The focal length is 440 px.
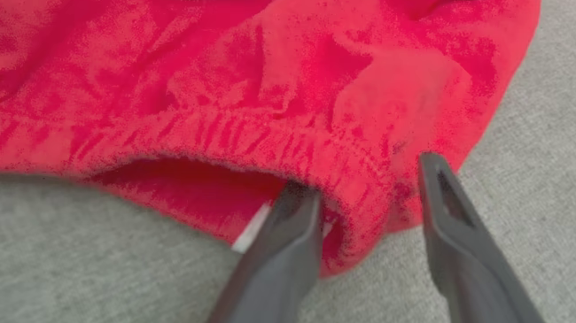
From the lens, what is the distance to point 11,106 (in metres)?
0.12

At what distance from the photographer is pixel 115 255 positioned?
114 mm

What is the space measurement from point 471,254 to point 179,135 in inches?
2.89

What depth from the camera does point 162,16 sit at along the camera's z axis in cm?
14.4

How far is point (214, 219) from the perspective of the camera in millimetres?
120

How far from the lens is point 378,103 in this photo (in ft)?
0.41

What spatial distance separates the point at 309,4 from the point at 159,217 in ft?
0.27

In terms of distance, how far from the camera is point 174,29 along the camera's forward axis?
0.14 meters

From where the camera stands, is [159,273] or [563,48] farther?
[563,48]

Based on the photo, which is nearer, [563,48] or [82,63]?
[82,63]

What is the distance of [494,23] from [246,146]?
0.15m

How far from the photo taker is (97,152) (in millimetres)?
117

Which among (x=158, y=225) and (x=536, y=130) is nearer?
(x=158, y=225)

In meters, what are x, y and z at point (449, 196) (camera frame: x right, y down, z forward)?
(0.035, 0.008, 0.091)

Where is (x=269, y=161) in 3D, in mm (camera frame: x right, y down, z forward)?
(-4, 0, 101)

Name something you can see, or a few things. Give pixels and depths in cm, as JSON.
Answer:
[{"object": "garment", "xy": [173, 5], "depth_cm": 15.0}]

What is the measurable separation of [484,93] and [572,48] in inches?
3.75

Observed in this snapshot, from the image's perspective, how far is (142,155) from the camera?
4.48 inches
